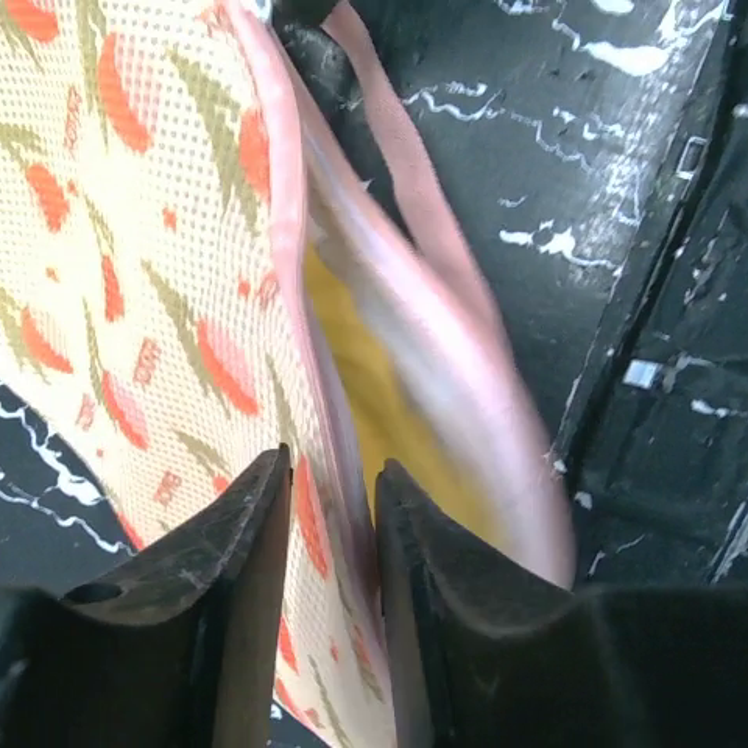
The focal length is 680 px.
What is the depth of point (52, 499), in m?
0.300
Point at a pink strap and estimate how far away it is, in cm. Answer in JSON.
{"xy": [416, 190], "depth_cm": 23.8}
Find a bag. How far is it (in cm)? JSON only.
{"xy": [100, 198], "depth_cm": 20.2}
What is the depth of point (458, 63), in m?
0.229
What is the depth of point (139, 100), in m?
0.173
